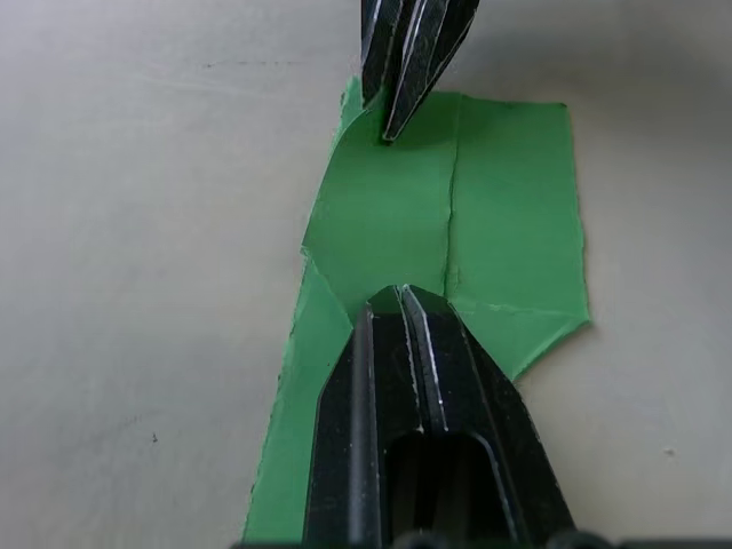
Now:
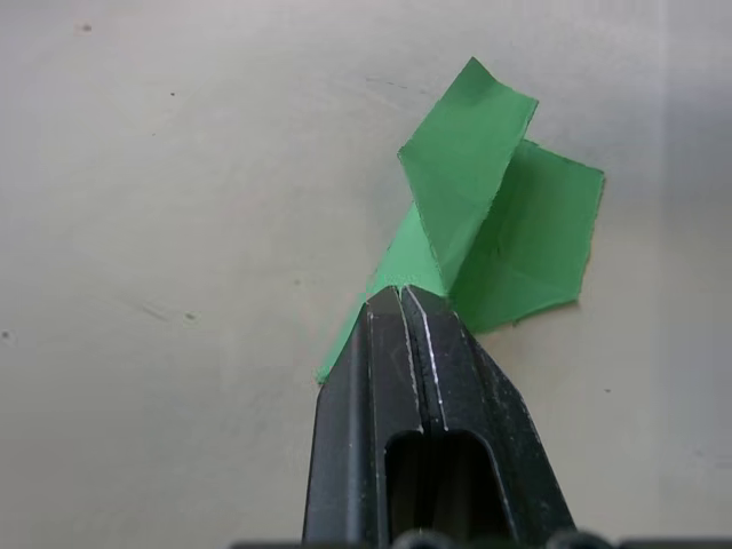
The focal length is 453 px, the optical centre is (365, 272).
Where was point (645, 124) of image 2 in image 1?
[595, 25]
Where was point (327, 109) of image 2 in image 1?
[157, 126]
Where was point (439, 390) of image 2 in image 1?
on the gripper
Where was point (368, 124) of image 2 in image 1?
[221, 131]
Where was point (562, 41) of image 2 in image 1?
out of view
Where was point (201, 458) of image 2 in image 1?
out of view
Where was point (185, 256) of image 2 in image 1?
out of view
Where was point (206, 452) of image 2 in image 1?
out of view
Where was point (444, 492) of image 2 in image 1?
on the gripper
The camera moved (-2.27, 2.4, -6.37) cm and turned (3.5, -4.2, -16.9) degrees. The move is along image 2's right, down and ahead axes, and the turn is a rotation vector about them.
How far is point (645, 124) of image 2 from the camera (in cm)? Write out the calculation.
In image 1: (595, 25)
Lens distortion: small
Corrected for the turn = (595, 25) rotated by (-3.5, 4.2, 16.9) degrees = (691, 132)
Disparity in x = 691 - 645 = 46 px
Pixels from centre = 691 - 365 = 326 px
Depth = (focal length * move right - pixels from centre * move ahead) / disparity = (453 * (-2.27) - 326 * (-6.37)) / 46 = (-1028.31 - (-2076.62)) / 46 = 1048.31 / 46 = 22.8 cm
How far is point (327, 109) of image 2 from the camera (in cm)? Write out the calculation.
In image 1: (157, 126)
Lens distortion: small
Corrected for the turn = (157, 126) rotated by (-3.5, 4.2, 16.9) degrees = (244, 113)
Disparity in x = 244 - 327 = -83 px
Pixels from centre = 244 - 365 = -121 px
Depth = (focal length * move right - pixels from centre * move ahead) / disparity = (453 * (-2.27) - (-121) * (-6.37)) / (-83) = (-1028.31 - 770.77) / (-83) = -1799.08 / (-83) = 21.7 cm
